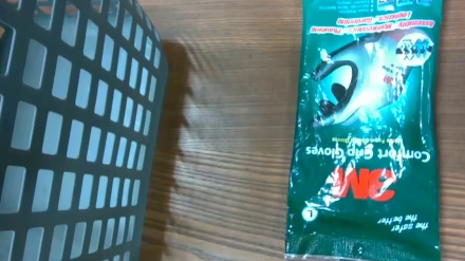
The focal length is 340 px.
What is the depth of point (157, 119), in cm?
39.3
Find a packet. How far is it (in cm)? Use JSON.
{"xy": [365, 173], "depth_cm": 33.2}
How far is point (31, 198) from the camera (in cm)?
20.3
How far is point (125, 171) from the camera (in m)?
0.322
